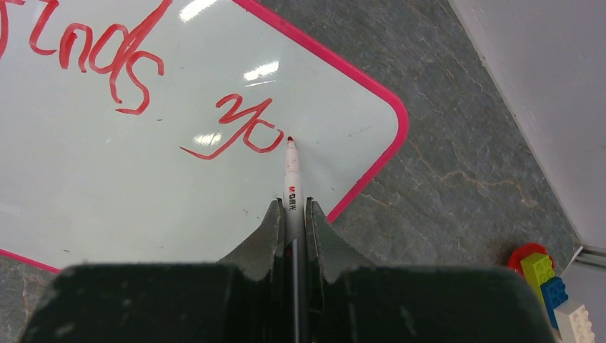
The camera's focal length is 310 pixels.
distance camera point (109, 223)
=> Somewhere near 23.4 cm.
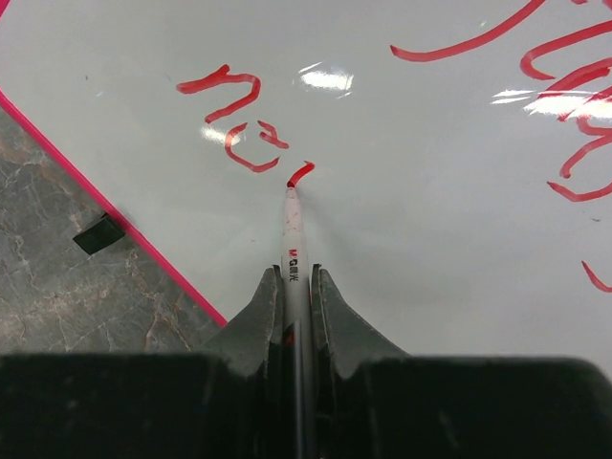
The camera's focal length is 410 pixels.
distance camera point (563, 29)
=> Somewhere near 13.5 cm.
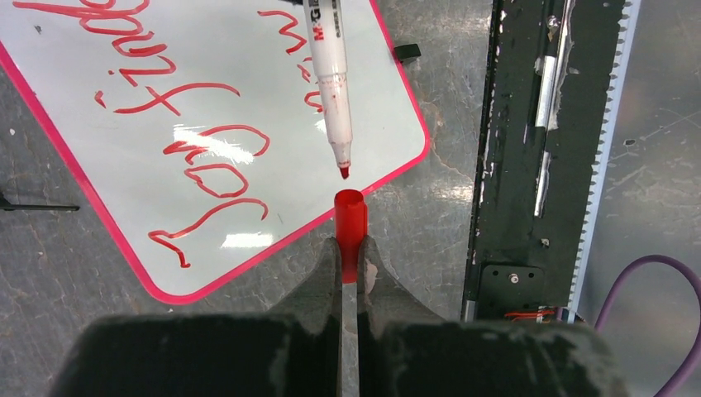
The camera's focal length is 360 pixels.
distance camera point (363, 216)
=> Somewhere near 13.2 cm.
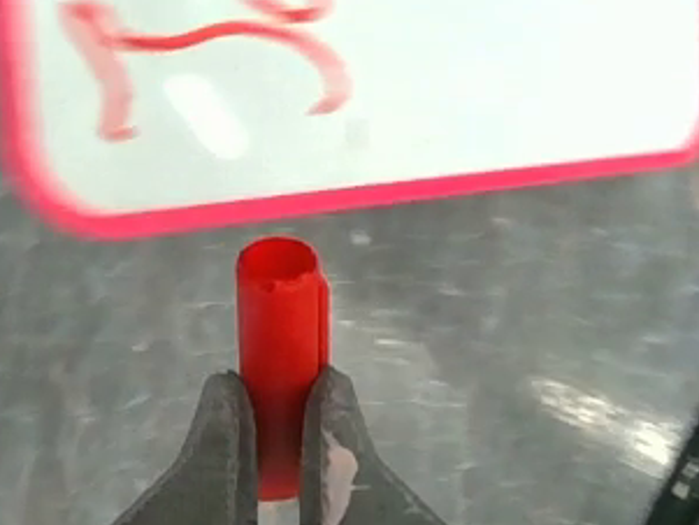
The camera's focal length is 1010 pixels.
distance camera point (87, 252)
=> Somewhere near 42.6 cm.
